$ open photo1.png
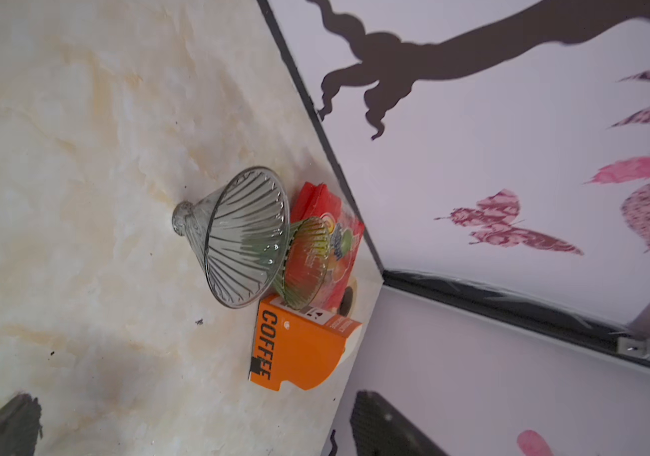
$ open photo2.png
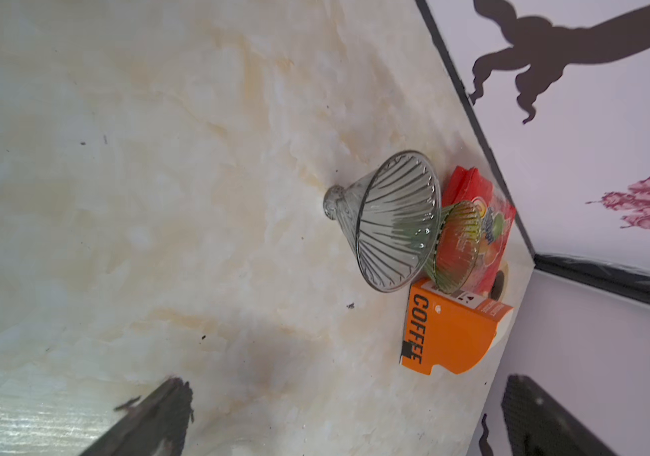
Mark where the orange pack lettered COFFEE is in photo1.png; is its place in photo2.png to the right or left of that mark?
right
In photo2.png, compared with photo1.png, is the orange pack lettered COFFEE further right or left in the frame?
right
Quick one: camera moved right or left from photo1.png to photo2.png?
left
